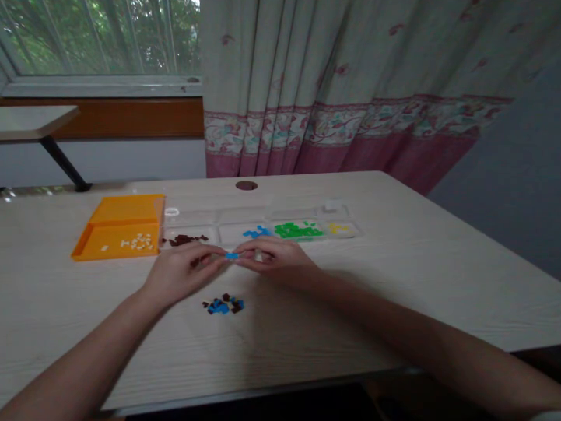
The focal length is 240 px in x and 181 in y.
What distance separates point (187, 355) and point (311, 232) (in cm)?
30.5

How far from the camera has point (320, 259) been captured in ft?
1.337

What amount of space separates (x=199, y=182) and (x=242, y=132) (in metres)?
0.245

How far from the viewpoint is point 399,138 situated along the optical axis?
0.941m

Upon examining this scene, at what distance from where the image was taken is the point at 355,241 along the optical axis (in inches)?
18.10

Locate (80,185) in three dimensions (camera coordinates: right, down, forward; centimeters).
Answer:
(-44.6, -7.7, 45.1)

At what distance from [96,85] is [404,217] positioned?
890 millimetres

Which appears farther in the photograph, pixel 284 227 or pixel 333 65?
pixel 333 65

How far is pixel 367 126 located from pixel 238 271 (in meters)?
0.785

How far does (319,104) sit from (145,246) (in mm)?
688

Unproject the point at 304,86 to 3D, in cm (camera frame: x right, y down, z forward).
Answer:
(5.3, -41.4, 63.2)

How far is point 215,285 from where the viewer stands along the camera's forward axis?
323 millimetres

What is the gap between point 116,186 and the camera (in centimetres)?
51.1

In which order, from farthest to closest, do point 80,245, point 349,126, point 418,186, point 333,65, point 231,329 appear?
point 418,186 > point 349,126 > point 333,65 > point 80,245 > point 231,329

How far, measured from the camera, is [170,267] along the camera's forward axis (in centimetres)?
25.1

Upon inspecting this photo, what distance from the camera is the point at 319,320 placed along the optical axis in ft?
0.994

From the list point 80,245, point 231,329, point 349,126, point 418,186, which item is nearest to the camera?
point 231,329

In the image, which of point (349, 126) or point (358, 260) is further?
point (349, 126)

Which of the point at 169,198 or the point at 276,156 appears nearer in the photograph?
the point at 169,198

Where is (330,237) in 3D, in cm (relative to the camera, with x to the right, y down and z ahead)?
(8.3, 6.3, 45.6)

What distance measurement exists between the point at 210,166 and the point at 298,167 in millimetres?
301

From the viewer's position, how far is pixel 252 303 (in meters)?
0.311

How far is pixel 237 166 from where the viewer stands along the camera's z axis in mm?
743
